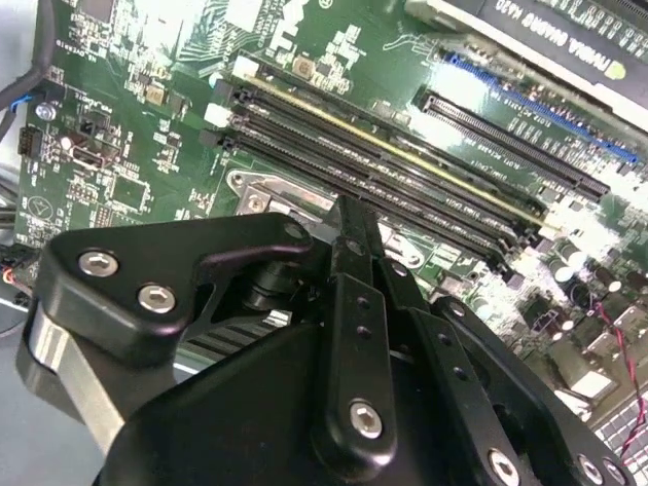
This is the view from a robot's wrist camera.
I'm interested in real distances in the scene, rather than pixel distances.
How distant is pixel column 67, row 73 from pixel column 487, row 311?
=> The real-world distance between pixel column 487, row 311 and pixel column 67, row 73 is approximately 9.0 inches.
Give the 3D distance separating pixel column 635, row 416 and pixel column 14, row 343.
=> The 3D distance between pixel column 635, row 416 and pixel column 14, row 343 comes to 12.2 inches.
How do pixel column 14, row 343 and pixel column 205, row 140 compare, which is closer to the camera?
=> Depth-wise, of pixel column 14, row 343 and pixel column 205, row 140, the nearer is pixel column 205, row 140.
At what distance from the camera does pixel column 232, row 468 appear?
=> From where the picture was taken, pixel column 232, row 468 is about 2.2 inches away.
